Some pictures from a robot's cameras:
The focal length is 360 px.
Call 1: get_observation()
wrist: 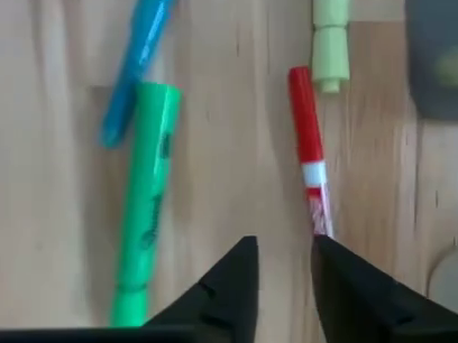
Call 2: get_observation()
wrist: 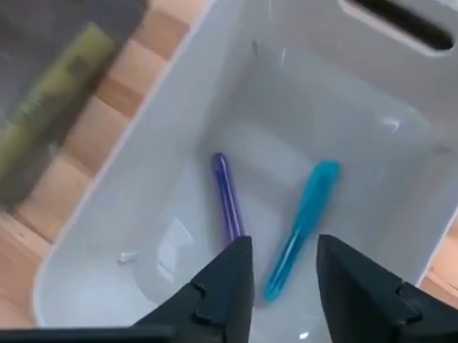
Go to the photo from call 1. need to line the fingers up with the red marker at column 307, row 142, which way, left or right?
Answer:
Right.
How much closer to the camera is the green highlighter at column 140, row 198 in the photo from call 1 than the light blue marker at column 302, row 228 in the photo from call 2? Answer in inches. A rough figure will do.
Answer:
2 inches.
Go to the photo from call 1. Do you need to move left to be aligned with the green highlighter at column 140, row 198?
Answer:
Yes.
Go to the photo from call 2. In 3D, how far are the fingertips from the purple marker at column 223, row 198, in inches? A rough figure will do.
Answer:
4 inches.
